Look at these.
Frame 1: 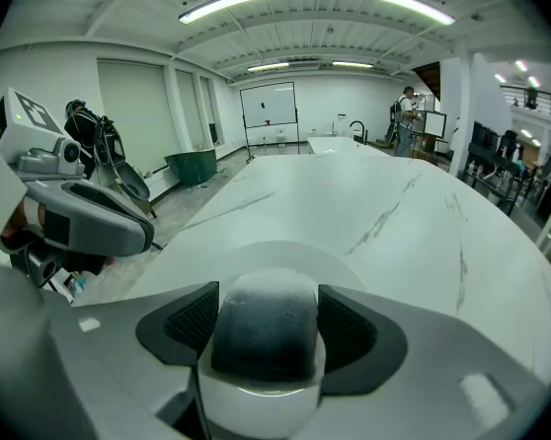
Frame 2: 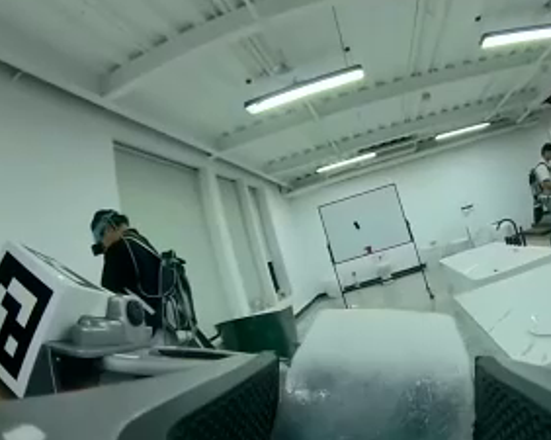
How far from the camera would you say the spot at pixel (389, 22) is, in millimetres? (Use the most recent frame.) 2276 mm.
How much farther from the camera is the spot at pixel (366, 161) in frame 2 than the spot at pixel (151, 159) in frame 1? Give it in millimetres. 2818 mm.
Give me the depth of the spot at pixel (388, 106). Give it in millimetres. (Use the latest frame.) 4009 mm.
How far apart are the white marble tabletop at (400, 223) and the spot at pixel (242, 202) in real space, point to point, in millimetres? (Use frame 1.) 259 mm.
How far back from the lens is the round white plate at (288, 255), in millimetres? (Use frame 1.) 161 mm.
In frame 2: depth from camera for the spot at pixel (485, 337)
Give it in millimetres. 643 mm.
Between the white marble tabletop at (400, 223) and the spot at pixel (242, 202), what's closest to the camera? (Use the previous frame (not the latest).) The white marble tabletop at (400, 223).
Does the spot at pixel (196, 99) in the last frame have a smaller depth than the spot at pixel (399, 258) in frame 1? No.
